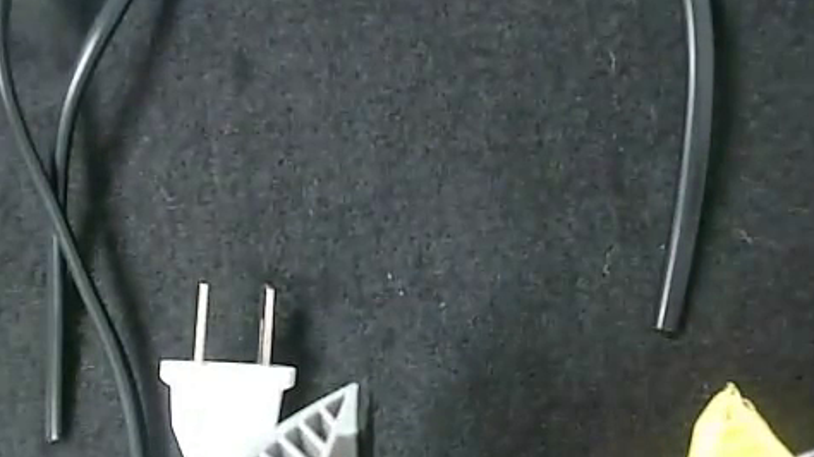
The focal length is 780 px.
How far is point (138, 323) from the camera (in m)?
0.166
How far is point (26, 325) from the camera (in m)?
0.173
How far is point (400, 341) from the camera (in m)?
0.152
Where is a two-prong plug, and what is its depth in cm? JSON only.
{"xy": [227, 389], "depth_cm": 14.3}
